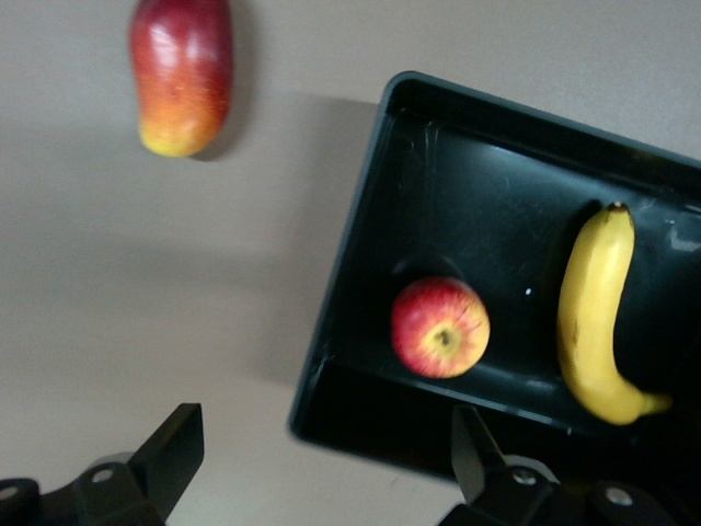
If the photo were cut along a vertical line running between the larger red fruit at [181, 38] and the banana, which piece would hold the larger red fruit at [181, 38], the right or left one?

left

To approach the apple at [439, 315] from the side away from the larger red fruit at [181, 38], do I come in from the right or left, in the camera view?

right

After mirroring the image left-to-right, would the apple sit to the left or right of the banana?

right

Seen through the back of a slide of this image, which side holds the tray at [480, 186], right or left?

left

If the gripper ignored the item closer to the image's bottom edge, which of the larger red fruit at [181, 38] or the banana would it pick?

the larger red fruit

